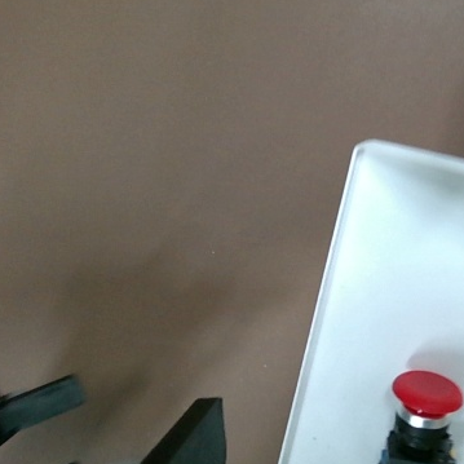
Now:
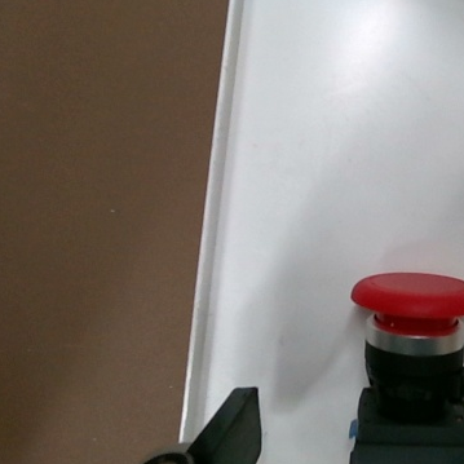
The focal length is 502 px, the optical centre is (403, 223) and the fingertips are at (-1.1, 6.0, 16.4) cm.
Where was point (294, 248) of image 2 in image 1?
[359, 350]
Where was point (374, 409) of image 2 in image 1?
[396, 447]
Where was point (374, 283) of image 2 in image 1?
[404, 383]
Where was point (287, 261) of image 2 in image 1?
[354, 356]
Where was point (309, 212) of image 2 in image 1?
[370, 331]
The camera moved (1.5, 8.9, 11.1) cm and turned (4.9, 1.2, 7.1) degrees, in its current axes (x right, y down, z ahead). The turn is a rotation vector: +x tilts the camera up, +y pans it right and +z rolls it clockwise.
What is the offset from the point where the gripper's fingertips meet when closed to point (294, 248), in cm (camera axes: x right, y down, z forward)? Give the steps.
Match in image 1: (359, 350)
Lens distortion: small
Without the rotation = (359, 350) rotated by (-4.9, -1.2, -7.1) degrees = (366, 402)
Disparity in y = 402 - 248 = 154 px
Pixels from centre = 402 - 223 = 179 px
Depth = (focal length * move down - pixels from centre * move ahead) / disparity = (502 * 8.9 - 179 * 11.1) / 154 = (4467.8 - 1986.9) / 154 = 2480.9 / 154 = 16.1 cm
Right of the camera = (x - centre x) * depth / focal length = (294 - 403) * 16.1 / 502 = -3.5 cm
Down from the camera = (y - centre y) * depth / focal length = (248 - 223) * 16.1 / 502 = 0.8 cm
From the fingertips = (right, down, depth) - fingertips = (-3.5, 0.8, 16.1) - (-1.1, 6.0, 16.4) = (-2.4, -5.2, -0.3) cm
If I closed now, would that point be between the fingertips? no
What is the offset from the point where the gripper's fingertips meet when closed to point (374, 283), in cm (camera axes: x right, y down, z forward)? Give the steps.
Match in image 1: (404, 383)
Lens distortion: small
Without the rotation = (404, 383) rotated by (-4.9, -1.2, -7.1) degrees = (416, 431)
Disparity in y = 431 - 283 = 148 px
Pixels from centre = 431 - 223 = 208 px
Depth = (focal length * move down - pixels from centre * move ahead) / disparity = (502 * 8.9 - 208 * 11.1) / 148 = (4467.8 - 2308.8) / 148 = 2159 / 148 = 14.6 cm
Right of the camera = (x - centre x) * depth / focal length = (374 - 403) * 14.6 / 502 = -0.8 cm
Down from the camera = (y - centre y) * depth / focal length = (283 - 223) * 14.6 / 502 = 1.7 cm
From the fingertips = (right, down, depth) - fingertips = (-0.8, 1.7, 14.6) - (-1.1, 6.0, 16.4) = (0.3, -4.3, -1.8) cm
If I closed now, would that point be between the fingertips? no
